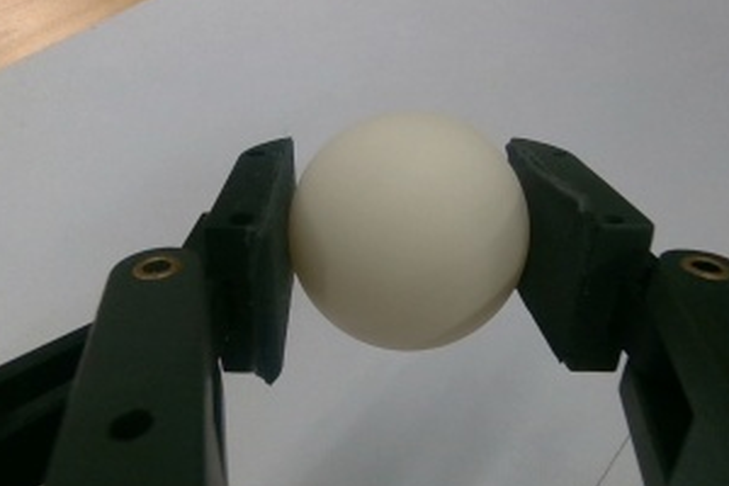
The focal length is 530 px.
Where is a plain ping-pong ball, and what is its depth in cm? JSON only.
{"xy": [407, 222], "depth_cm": 9.0}
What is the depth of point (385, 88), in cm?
25.7
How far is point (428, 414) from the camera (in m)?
0.173
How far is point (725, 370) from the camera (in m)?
0.059
